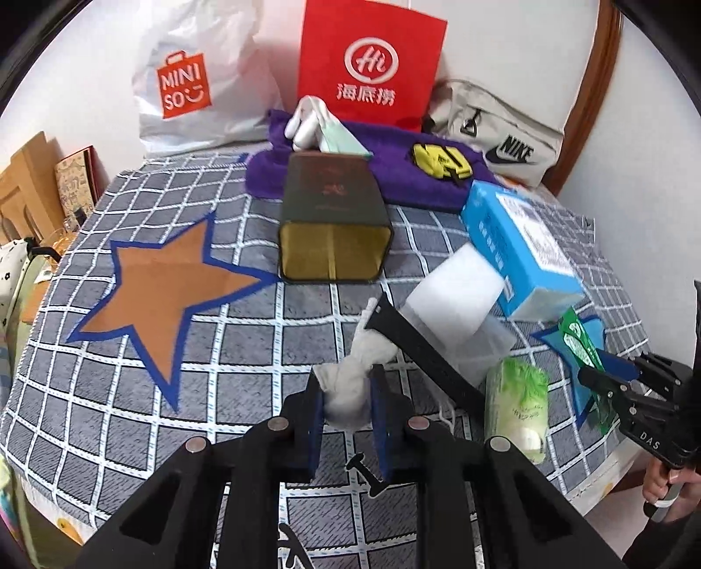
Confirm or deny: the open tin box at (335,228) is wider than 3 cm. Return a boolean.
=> True
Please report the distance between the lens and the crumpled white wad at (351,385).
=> 11.2 cm.
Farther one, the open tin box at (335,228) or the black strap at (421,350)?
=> The open tin box.
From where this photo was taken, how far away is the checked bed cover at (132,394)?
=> 13.6 cm.
